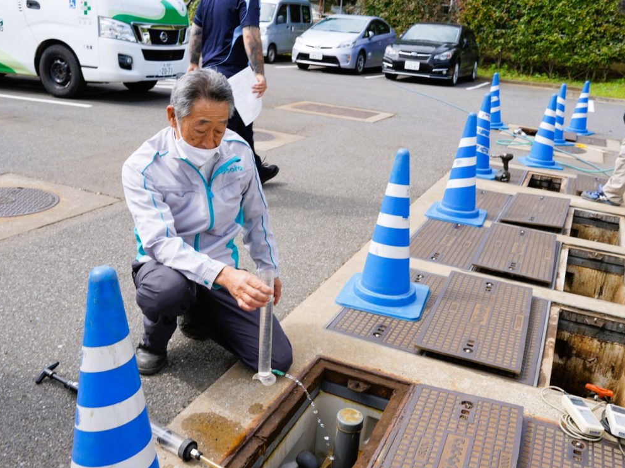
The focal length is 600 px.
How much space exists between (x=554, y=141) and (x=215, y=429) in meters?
7.01

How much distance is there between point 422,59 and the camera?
1408cm

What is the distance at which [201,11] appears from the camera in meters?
4.94

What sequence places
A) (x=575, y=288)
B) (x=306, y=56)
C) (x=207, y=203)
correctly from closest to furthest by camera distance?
1. (x=207, y=203)
2. (x=575, y=288)
3. (x=306, y=56)

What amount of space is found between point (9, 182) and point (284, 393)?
378 cm

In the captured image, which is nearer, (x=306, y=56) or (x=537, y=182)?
(x=537, y=182)

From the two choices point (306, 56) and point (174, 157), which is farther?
point (306, 56)

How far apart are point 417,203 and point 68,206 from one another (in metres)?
2.94

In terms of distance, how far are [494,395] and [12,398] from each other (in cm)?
204

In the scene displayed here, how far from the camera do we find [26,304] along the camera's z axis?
324cm

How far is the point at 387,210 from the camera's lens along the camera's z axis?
3.41 meters

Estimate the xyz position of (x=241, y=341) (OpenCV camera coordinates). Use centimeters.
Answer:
(-32, 48, 269)

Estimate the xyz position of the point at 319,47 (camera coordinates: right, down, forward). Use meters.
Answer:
(0.18, -4.76, 15.35)

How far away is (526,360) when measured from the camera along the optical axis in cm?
294

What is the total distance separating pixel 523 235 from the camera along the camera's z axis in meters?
4.60

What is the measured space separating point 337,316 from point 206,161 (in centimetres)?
119

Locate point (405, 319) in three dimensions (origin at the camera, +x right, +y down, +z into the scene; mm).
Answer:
(505, 467, 3265)

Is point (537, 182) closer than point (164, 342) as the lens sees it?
No

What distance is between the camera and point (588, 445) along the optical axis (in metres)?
2.37

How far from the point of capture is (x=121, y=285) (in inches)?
139

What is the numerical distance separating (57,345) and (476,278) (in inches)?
96.6

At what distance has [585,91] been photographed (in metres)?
10.0

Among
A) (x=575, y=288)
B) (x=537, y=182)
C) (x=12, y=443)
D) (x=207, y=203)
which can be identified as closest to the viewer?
(x=12, y=443)
